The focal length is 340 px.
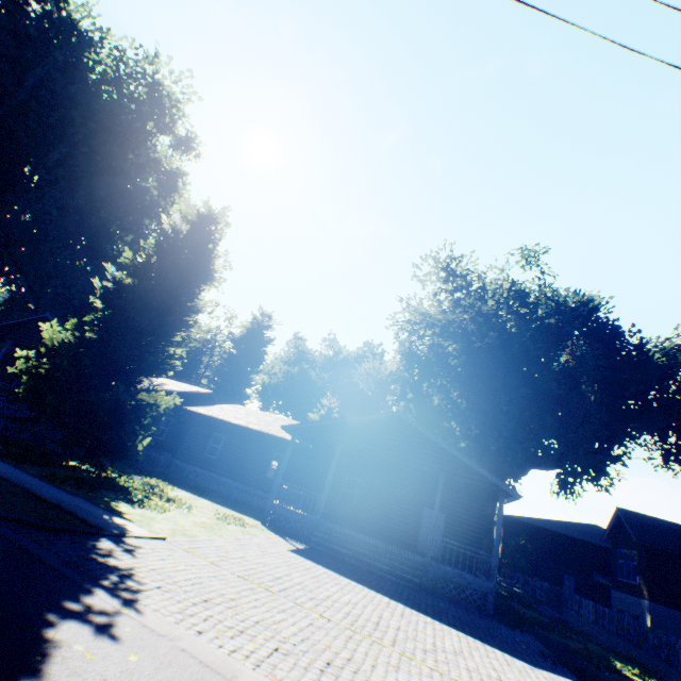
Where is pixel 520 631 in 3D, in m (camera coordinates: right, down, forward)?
(6.42, 10.36, 12.12)

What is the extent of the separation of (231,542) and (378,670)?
21.6 ft

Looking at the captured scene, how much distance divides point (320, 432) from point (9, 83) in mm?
30669

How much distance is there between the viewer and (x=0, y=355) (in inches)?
842

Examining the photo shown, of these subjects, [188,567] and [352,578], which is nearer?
[188,567]

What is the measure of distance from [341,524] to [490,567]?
24.7 feet

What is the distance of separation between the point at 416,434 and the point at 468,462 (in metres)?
2.60

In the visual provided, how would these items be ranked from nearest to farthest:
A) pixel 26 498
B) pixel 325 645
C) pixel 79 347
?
pixel 325 645 < pixel 26 498 < pixel 79 347

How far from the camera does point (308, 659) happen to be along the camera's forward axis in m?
4.66

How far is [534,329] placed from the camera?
1277 inches

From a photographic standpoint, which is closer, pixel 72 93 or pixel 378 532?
pixel 378 532

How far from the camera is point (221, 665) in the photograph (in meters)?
3.93

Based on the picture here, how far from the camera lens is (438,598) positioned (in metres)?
12.9

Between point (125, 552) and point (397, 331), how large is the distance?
93.8 ft

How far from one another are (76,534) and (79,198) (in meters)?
30.2

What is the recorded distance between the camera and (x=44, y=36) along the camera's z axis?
88.1 ft

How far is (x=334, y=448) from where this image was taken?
62.3ft

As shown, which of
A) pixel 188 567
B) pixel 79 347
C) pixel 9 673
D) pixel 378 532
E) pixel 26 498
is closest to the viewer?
pixel 9 673

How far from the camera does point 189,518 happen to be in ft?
38.3

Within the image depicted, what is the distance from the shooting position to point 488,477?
14.5 m

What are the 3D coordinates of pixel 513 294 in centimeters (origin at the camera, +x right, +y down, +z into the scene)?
(1723, -461, 3394)

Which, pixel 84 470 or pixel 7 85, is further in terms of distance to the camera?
pixel 7 85

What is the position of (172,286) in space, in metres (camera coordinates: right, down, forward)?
(-7.33, -2.35, 14.89)
